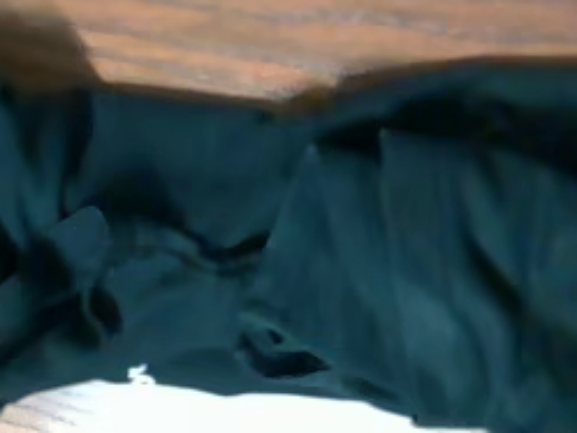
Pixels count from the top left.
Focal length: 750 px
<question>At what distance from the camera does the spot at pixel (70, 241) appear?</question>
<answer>33.8 centimeters</answer>
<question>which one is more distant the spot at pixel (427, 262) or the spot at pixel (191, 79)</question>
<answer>the spot at pixel (191, 79)</answer>
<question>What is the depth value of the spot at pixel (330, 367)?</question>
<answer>33.4 centimeters</answer>
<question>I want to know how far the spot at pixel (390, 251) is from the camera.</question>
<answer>30.6 centimeters</answer>
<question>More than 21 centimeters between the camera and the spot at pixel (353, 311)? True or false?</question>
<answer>true</answer>
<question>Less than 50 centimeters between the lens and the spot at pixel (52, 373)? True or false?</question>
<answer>true</answer>
